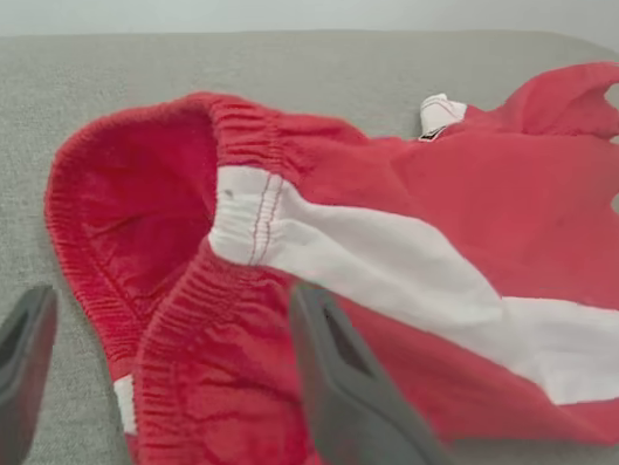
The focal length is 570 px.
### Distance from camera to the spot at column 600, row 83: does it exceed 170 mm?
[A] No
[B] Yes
[B] Yes

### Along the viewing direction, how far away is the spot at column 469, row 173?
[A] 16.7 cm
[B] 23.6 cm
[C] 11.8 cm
[B] 23.6 cm

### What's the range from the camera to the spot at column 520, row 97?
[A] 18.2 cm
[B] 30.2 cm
[B] 30.2 cm

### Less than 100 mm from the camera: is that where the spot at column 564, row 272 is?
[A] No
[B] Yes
[A] No

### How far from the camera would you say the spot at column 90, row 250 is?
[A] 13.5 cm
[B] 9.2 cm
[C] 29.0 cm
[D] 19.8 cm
[D] 19.8 cm

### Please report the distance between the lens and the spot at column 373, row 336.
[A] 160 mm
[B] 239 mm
[A] 160 mm

